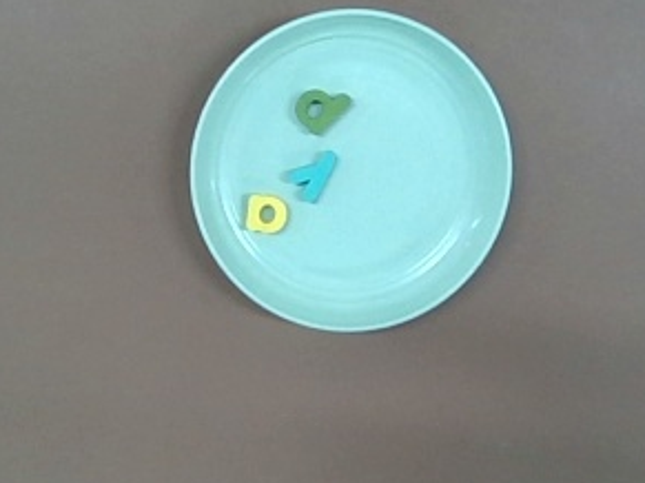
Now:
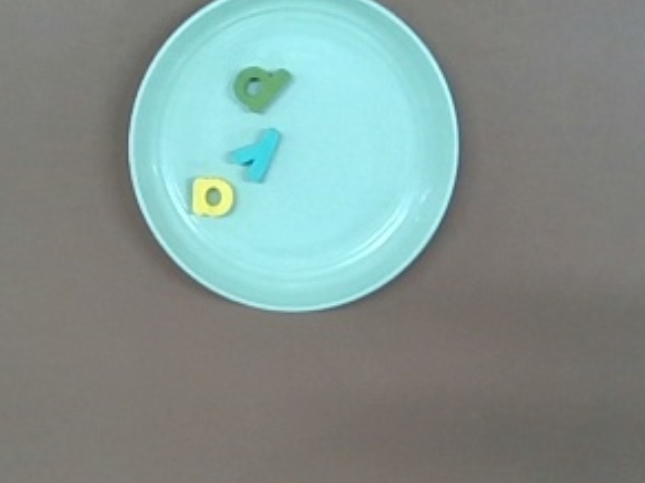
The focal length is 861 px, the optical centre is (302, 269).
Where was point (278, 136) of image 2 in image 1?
[334, 158]
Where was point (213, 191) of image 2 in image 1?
[268, 208]
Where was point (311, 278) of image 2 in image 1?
[357, 299]
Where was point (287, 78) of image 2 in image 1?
[347, 103]
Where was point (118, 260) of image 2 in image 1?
[168, 270]
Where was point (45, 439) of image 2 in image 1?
[81, 443]
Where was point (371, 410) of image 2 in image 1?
[405, 433]
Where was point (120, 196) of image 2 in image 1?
[175, 207]
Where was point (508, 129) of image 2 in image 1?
[558, 166]
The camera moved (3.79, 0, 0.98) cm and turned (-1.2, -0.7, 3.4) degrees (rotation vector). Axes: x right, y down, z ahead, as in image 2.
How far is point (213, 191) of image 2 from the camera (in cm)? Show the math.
Match in image 1: (268, 208)
Lens distortion: small
With the camera's turn undone = (268, 208) rotated by (1.2, 0.7, -3.4) degrees = (274, 192)
Shift in x = 274 - 213 = 61 px
Pixels from centre = 274 - 302 = -28 px
Depth = (focal length · move right - pixels from centre · move ahead) / shift = (861 · 3.79 - (-28) · 0.98) / 61 = (3263.19 - (-27.44)) / 61 = 3290.63 / 61 = 53.9 cm
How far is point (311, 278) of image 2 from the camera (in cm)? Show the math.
Match in image 1: (357, 299)
Lens distortion: small
With the camera's turn undone = (357, 299) rotated by (1.2, 0.7, -3.4) degrees = (369, 277)
Shift in x = 369 - 311 = 58 px
Pixels from centre = 369 - 302 = 67 px
Depth = (focal length · move right - pixels from centre · move ahead) / shift = (861 · 3.79 - 67 · 0.98) / 58 = (3263.19 - 65.66) / 58 = 3197.53 / 58 = 55.1 cm
